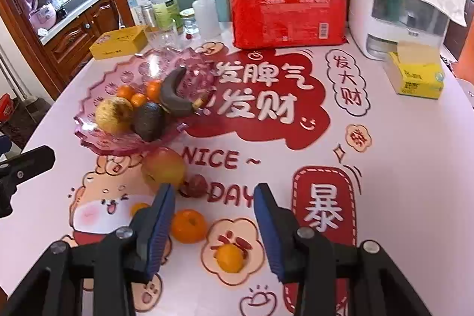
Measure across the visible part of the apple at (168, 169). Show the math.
Physical size ≈ 6.4 cm
Edges: (141, 171), (187, 168)
Size in pixels = √((187 − 141)² + (171 − 168)²) = 46 px
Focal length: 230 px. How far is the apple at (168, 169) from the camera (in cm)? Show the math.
Distance = focal length × physical size / size in pixels = 230 × 6.4 / 46 = 32.0 cm
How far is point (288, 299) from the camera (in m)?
0.209
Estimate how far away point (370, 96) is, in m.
0.382
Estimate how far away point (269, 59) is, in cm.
50.0
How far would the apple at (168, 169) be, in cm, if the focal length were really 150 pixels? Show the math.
Distance = focal length × physical size / size in pixels = 150 × 6.4 / 46 = 20.9 cm
